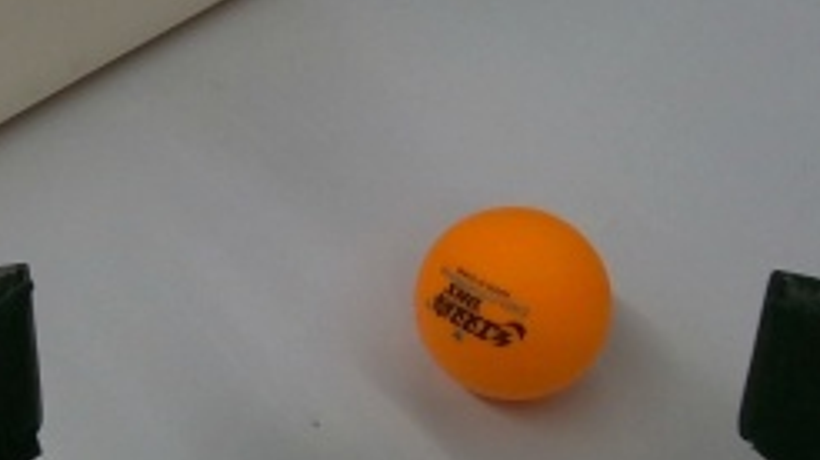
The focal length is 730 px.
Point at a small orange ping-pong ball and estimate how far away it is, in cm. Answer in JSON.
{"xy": [515, 281], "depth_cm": 13.6}
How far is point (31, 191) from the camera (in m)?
0.206
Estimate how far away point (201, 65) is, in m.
0.235
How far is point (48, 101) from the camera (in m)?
0.228
